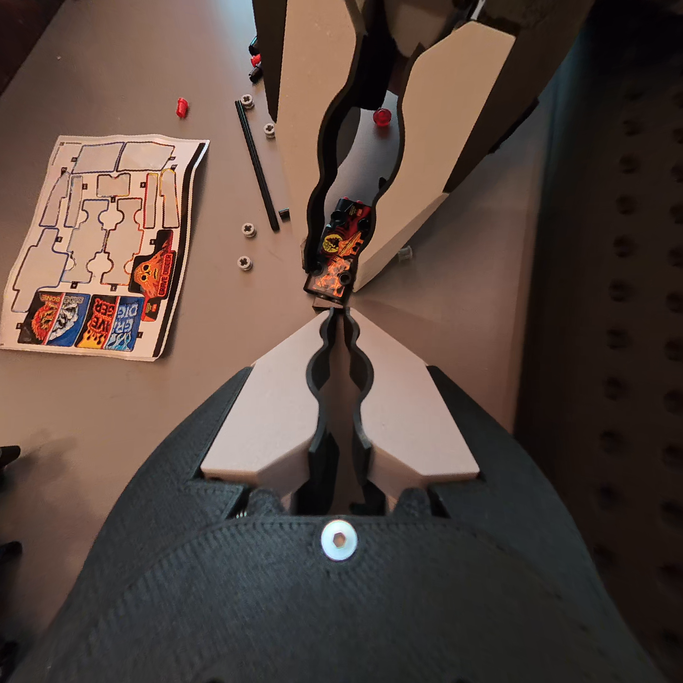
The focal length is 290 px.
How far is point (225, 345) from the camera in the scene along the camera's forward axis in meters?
0.157

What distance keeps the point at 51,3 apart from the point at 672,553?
1.571 ft

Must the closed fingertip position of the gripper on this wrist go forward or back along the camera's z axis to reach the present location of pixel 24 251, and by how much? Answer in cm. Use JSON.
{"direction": "forward", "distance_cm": 2.4}

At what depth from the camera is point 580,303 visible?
5.09 inches

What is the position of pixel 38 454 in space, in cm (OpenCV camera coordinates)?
(-16.0, 6.0, 15.2)

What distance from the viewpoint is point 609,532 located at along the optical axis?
0.360 ft

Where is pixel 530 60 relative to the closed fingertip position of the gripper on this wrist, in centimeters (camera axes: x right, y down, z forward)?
(5.2, -6.2, -7.3)

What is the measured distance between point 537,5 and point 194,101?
0.663ft

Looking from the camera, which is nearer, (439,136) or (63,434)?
(439,136)

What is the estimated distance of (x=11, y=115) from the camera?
19.9 cm

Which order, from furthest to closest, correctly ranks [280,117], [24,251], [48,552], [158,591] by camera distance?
[24,251] → [48,552] → [280,117] → [158,591]

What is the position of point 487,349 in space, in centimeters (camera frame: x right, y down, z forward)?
(7.5, 0.4, 14.6)

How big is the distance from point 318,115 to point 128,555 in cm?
13.3

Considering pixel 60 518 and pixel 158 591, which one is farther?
pixel 60 518

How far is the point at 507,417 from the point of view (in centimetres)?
13.9

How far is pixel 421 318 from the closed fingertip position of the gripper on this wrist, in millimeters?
42

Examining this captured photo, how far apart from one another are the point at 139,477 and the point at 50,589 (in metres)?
0.152

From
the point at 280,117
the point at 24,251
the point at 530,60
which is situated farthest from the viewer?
the point at 24,251

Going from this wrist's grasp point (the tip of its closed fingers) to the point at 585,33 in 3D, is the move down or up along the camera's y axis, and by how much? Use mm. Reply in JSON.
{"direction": "up", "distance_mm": 157}

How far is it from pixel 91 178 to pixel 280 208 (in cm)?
12.5

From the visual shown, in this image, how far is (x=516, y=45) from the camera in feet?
0.255

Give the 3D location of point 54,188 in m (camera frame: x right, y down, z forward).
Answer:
(-0.184, -0.098, 0.184)

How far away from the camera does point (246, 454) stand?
0.221ft

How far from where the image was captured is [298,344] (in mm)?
106

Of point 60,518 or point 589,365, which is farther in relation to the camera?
point 60,518

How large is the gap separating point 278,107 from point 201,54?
0.533 feet

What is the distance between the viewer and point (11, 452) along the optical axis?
0.141 metres
